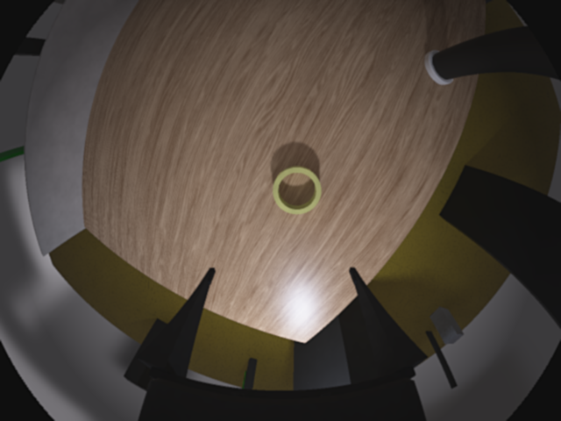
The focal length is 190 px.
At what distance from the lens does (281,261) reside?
0.467 meters

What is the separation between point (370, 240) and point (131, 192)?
2.140 ft

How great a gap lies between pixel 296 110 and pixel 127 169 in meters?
0.461

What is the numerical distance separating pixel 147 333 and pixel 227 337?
3.643 ft

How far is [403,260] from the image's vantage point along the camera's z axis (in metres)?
1.432

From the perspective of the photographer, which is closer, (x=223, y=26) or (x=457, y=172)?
(x=223, y=26)

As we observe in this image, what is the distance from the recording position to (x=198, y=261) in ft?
1.594

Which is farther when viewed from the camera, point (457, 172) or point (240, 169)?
point (457, 172)

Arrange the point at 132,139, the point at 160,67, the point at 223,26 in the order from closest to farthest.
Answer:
the point at 223,26
the point at 160,67
the point at 132,139

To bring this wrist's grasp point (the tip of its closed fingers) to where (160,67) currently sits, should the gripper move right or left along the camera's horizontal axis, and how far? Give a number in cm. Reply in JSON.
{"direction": "left", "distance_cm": 28.6}

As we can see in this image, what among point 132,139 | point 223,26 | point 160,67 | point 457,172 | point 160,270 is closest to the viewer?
point 223,26

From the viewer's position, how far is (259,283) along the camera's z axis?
1.635 feet

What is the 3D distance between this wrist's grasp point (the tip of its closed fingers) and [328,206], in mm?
296

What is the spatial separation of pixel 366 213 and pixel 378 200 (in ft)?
0.132

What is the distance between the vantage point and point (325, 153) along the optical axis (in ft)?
1.206

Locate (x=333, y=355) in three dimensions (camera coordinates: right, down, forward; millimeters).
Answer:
(335, 915, 937)

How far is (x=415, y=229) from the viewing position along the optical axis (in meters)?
1.320

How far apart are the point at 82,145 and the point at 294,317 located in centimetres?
91.2

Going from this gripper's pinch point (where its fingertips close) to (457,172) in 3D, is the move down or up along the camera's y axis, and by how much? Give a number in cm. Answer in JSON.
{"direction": "up", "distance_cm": 36.8}

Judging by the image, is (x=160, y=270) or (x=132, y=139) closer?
(x=132, y=139)

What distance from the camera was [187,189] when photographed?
41.1 cm

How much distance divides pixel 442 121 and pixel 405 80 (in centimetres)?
13.8

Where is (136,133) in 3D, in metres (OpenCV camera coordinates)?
(-0.367, -0.195, 0.364)

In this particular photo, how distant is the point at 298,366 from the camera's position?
1.178 metres

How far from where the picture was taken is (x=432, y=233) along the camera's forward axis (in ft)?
4.349

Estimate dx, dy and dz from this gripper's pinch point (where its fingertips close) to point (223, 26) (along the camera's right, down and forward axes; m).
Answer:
(-0.125, -0.447, 0.133)

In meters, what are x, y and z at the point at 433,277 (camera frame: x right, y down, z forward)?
(1.636, 0.717, 1.506)
